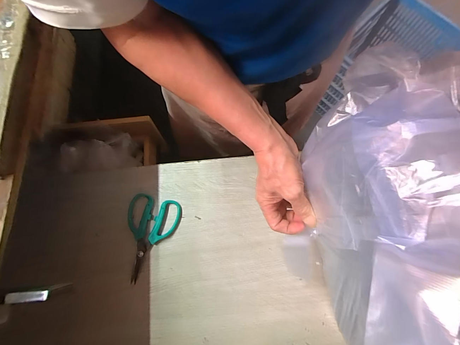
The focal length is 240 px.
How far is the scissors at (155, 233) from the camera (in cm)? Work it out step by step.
Edge pixels: (152, 197), (131, 283)
Real span parallel to the image plane ~ 16.5 cm
Span in the image = sqrt((152 - 131)**2 + (283 - 197)**2) = 89 px
Distance = focal length * real span / span in the image = 240 * 16.5 / 89 = 44.5 cm
